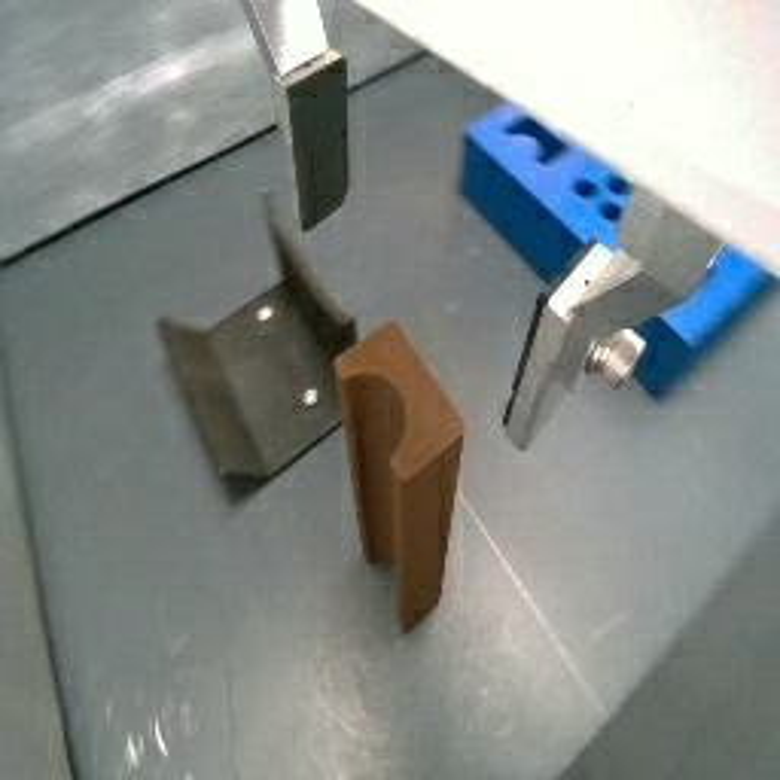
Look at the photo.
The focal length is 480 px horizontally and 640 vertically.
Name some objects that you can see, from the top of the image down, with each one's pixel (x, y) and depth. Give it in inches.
1. blue block with holes: [543, 193]; 14.8 in
2. black metal bracket: [257, 385]; 14.1 in
3. brown plastic block: [403, 431]; 7.4 in

